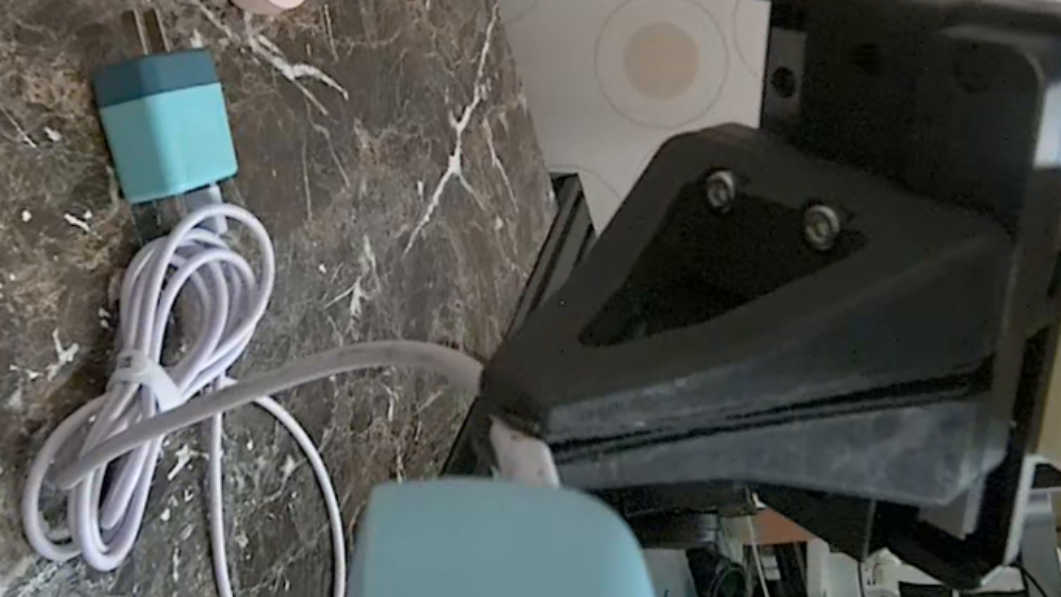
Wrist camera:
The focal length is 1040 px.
Prompt: Pushing the teal adapter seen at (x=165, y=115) from its left side in the image, would it travel toward the edge or the middle of the photo?
Response: the middle

Prompt: To remove the teal adapter from the shot by discarding one half, left or right, which half goes?
Response: left

